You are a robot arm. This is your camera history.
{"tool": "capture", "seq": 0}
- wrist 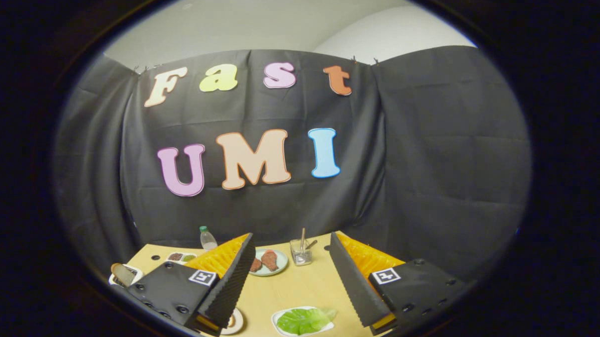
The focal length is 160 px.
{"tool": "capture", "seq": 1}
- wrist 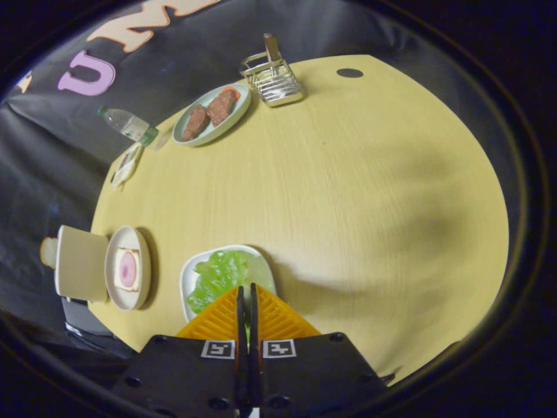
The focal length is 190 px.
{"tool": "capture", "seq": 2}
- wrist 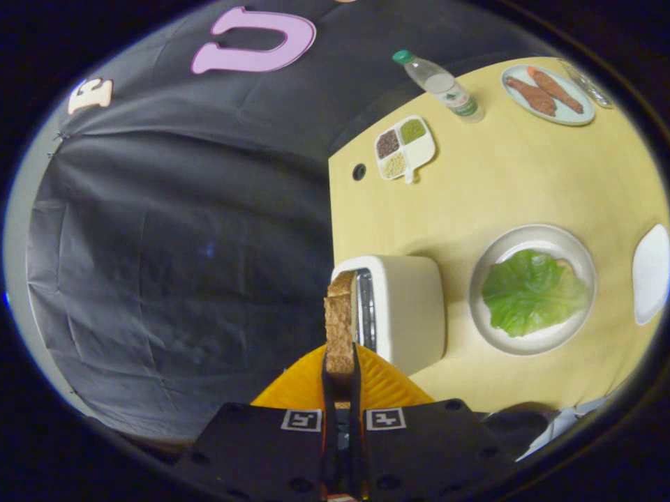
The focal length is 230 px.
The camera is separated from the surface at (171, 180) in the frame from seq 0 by 69 cm.
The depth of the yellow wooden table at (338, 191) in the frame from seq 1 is 22 cm.
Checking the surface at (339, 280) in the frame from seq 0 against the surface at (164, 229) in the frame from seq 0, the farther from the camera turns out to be the surface at (164, 229) in the frame from seq 0.
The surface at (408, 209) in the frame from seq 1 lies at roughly 18 cm from the camera.
